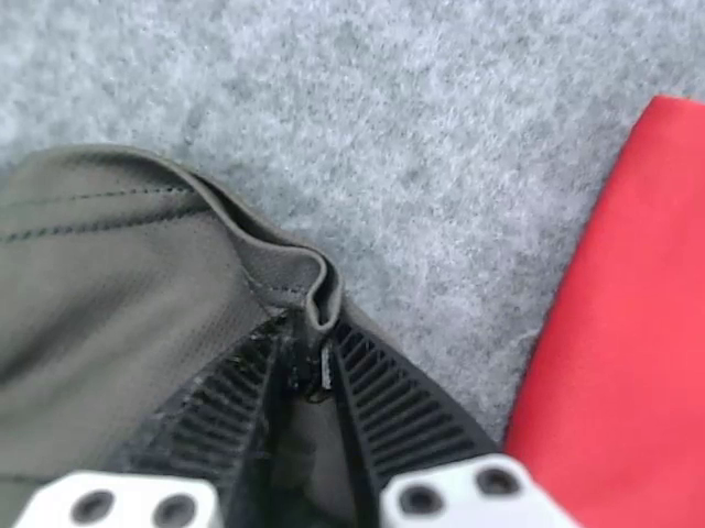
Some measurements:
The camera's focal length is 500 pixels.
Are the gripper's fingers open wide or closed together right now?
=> The fingers are closed together, pinching a fold of cloth.
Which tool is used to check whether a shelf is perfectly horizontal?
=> A spirit level
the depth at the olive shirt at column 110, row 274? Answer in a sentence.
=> By my estimate, the olive shirt at column 110, row 274 is 11.6 centimetres from the camera.
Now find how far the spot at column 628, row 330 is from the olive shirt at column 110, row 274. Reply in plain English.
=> Straight-line distance, the olive shirt at column 110, row 274 to the spot at column 628, row 330: 12.2 centimetres.
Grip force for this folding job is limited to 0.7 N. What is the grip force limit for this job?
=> 0.7 N
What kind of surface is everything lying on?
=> A speckled grey, felt-like surface
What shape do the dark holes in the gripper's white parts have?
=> Round
